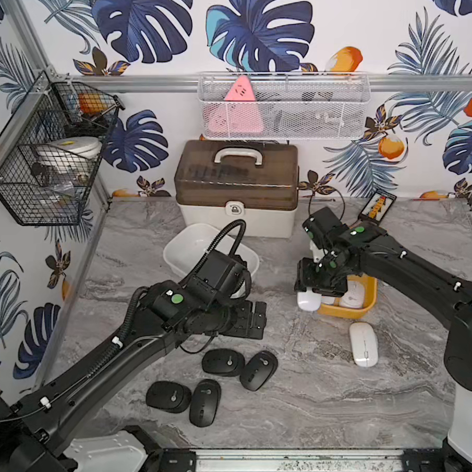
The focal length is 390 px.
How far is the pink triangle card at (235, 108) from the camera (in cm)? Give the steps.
Physical span ≈ 11.9 cm
Edge pixels: (235, 81), (235, 134)
Apparent span = 134 - 81 = 53 px
Distance from the camera = focal length * physical span / apparent span = 390 * 11.9 / 53 = 87.6 cm
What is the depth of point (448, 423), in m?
0.821
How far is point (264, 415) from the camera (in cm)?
83.4
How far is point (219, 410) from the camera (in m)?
0.835
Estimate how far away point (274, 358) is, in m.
0.898
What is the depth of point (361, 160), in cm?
115.9
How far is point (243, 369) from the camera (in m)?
0.874
